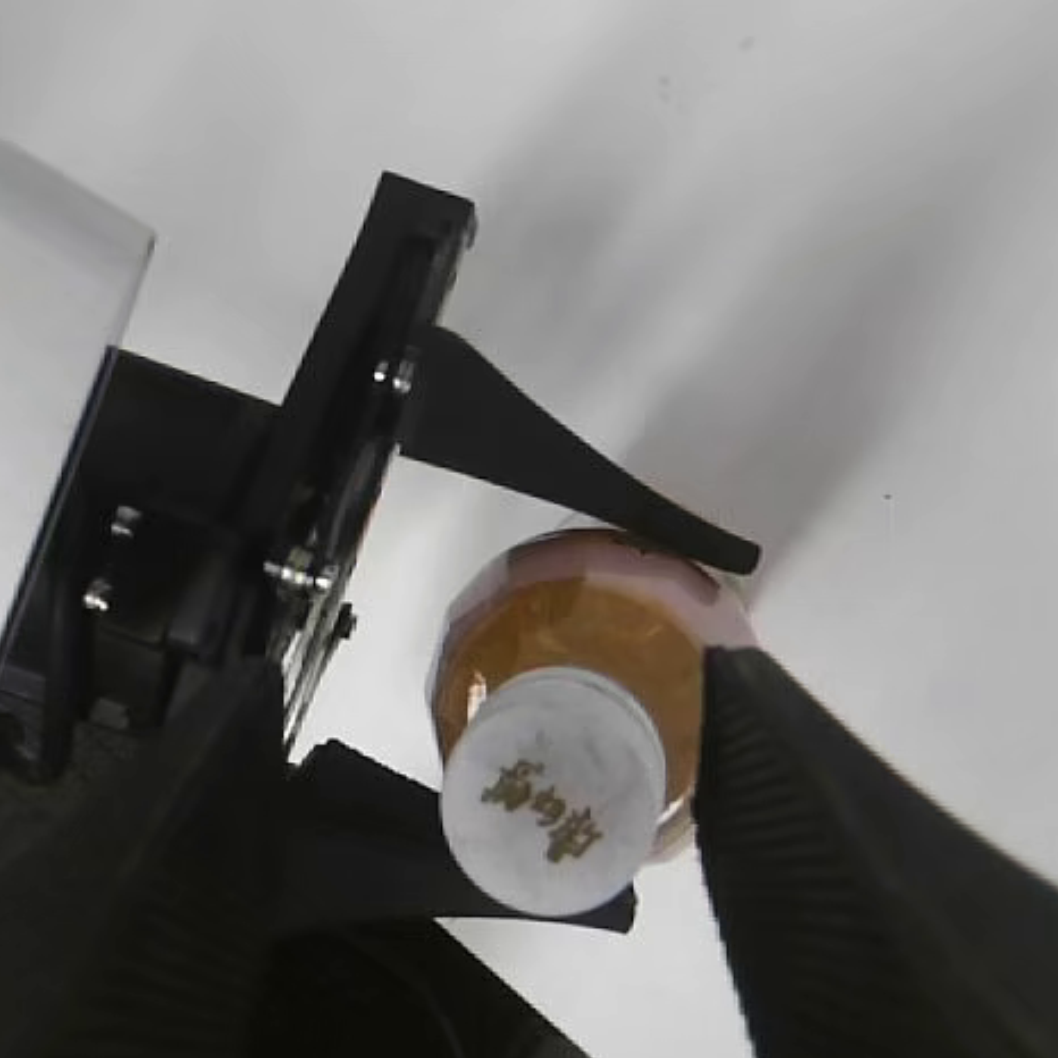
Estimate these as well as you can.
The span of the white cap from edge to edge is twenty-nine millimetres.
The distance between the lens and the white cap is one hundred forty-nine millimetres.
